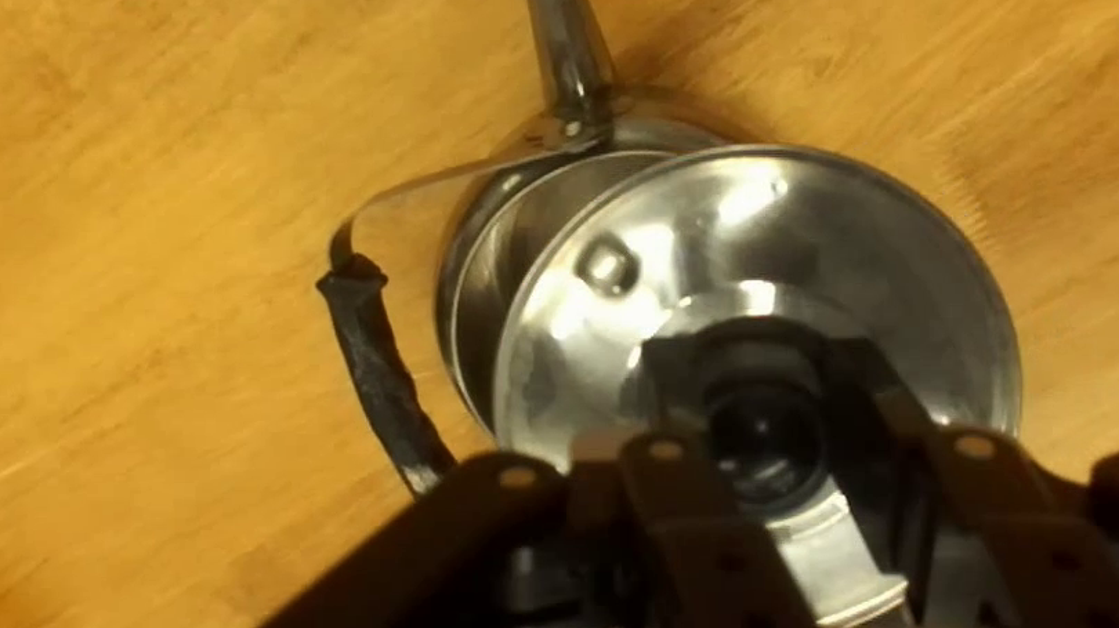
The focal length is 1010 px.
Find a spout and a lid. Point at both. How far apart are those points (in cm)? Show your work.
Spout: pixel (585, 109), depth ~ 25.8 cm
Lid: pixel (750, 229), depth ~ 17.8 cm
Offset across the image ~ 4.7 cm
Depth offset = 25.8 - 17.8 = 8.0 cm
Straight-line distance = sqrt(offset across the image**2 + depth offset**2) = sqrt(4.7**2 + 8.0**2) = 9.3 cm
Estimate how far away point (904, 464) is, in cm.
13.7
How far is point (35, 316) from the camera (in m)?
0.338
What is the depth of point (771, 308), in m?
0.178
